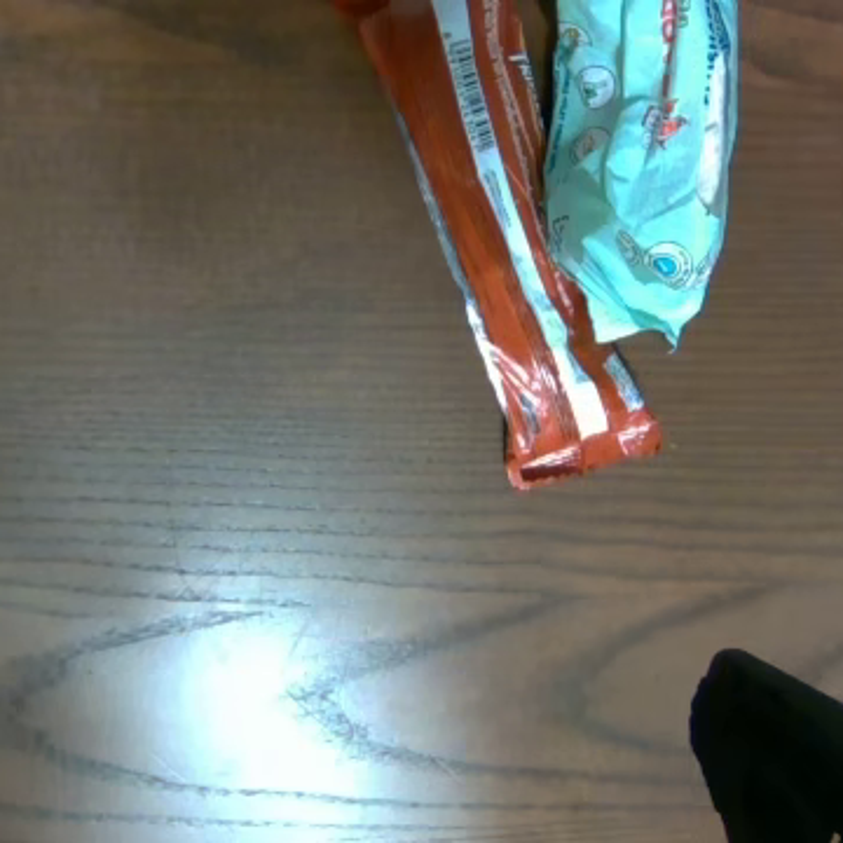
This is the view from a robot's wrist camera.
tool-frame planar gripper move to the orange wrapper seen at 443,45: right: 3.5 centimetres, up: 7.4 centimetres
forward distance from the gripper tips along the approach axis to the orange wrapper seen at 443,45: 16.7 centimetres
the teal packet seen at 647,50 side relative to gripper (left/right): right
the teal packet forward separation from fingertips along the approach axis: 15.9 centimetres
